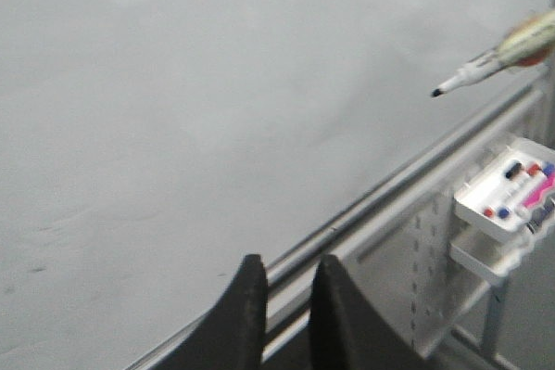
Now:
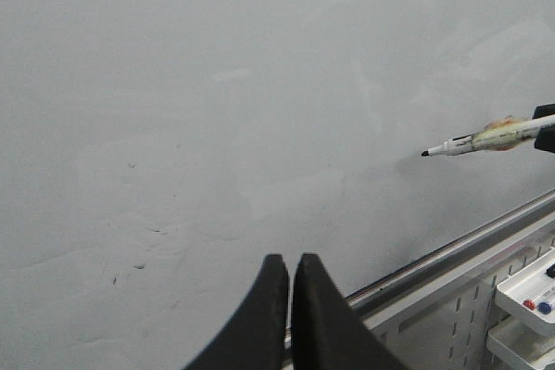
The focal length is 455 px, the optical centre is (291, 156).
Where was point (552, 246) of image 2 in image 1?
[507, 144]
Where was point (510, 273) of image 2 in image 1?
[466, 179]
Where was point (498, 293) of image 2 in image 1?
[457, 204]
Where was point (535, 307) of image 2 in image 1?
[494, 214]
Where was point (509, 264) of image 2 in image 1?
[465, 171]
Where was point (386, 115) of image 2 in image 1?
[313, 45]
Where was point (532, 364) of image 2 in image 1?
[494, 270]
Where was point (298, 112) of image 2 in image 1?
[202, 59]
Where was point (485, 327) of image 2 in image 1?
[446, 237]
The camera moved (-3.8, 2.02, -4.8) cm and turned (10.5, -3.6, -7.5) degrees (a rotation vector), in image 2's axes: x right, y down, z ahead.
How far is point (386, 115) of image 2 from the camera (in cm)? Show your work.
Match in image 1: (313, 45)
Lens distortion: small
Without the rotation = (313, 45) rotated by (-10.5, 3.6, 7.5) degrees = (349, 135)
Disparity in x = 349 − 386 = -37 px
Pixels from centre = 349 − 291 = 58 px
Depth = (focal length × move right − pixels from centre × move ahead) ÷ disparity = (455 × (-3.8) − 58 × (-4.8)) ÷ (-37) = (-1729 − (-278.4)) ÷ (-37) = -1450.6 ÷ (-37) = 39.2 cm
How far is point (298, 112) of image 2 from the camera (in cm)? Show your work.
Match in image 1: (202, 59)
Lens distortion: small
Without the rotation = (202, 59) rotated by (-10.5, 3.6, 7.5) degrees = (241, 136)
Disparity in x = 241 − 298 = -57 px
Pixels from centre = 241 − 291 = -50 px
Depth = (focal length × move right − pixels from centre × move ahead) ÷ disparity = (455 × (-3.8) − (-50) × (-4.8)) ÷ (-57) = (-1729 − 240) ÷ (-57) = -1969 ÷ (-57) = 34.5 cm
